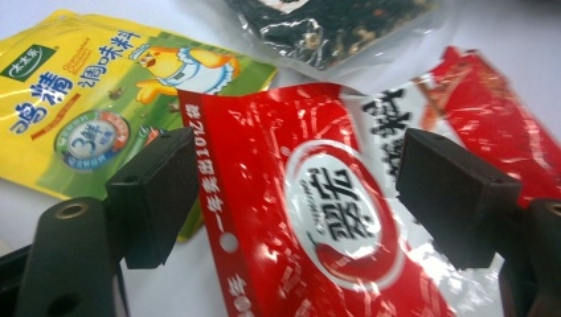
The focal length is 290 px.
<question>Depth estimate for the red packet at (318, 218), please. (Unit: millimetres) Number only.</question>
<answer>156</answer>
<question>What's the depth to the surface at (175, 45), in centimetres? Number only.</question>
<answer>21.1</answer>
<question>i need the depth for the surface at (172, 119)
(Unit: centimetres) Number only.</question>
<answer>17.2</answer>
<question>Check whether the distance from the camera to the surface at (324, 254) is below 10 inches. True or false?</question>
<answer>True</answer>
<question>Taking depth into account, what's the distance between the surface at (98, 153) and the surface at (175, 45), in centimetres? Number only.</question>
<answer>9.8</answer>
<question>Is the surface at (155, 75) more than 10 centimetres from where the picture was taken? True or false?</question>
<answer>True</answer>
